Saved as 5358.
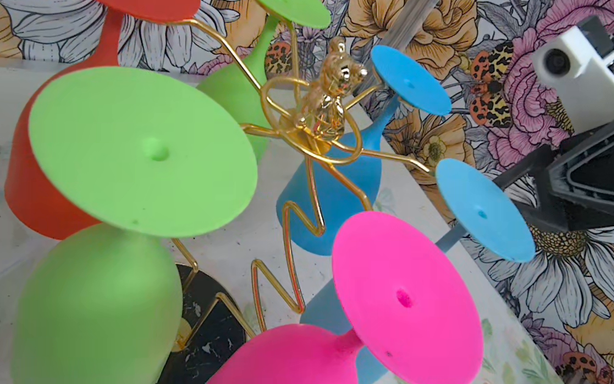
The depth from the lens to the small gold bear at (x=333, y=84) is 220 mm.
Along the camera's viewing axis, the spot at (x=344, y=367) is 203 mm out.
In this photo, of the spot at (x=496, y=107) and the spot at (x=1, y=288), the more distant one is the spot at (x=496, y=107).
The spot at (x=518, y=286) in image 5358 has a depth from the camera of 829 mm.
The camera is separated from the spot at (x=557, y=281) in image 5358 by 776 mm.
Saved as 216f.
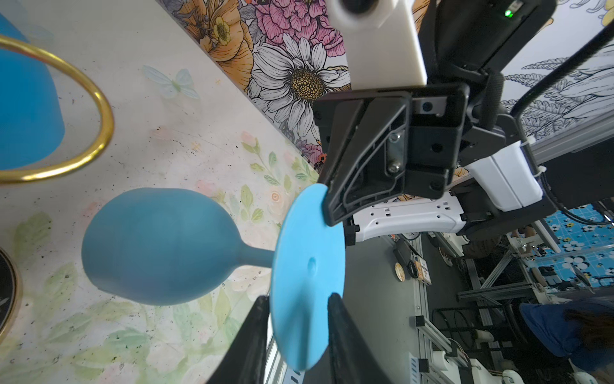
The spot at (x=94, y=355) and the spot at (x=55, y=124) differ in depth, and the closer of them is the spot at (x=55, y=124).
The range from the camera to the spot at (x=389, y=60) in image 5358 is 320 mm.
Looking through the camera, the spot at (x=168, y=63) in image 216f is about 504 mm away.
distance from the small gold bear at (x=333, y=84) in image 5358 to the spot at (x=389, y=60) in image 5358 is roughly 119 mm
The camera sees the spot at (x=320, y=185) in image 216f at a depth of 108 mm.
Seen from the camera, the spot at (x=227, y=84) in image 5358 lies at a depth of 333 mm.
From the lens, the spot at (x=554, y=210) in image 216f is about 306 mm away.
